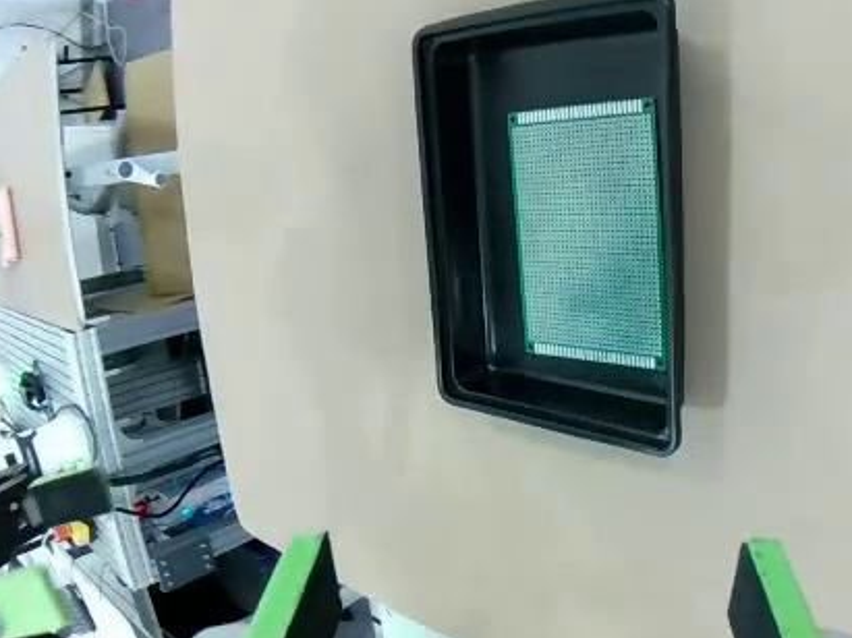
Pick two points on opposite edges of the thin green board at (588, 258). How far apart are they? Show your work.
True size ≈ 12.0 cm
Endpoints: (581, 104), (594, 360)
Apparent size = sqrt((594 - 581)^2 + (360 - 104)^2) = 256 px
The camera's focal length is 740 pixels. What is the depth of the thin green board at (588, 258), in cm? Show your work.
Depth = focal length * true size / apparent size = 740 * 12.0 / 256 = 34.7 cm
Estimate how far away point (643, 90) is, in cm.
29.9
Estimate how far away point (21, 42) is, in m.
2.364
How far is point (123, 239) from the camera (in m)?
2.604
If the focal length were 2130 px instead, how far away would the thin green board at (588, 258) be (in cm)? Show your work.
Depth = focal length * true size / apparent size = 2130 * 12.0 / 256 = 99.8 cm
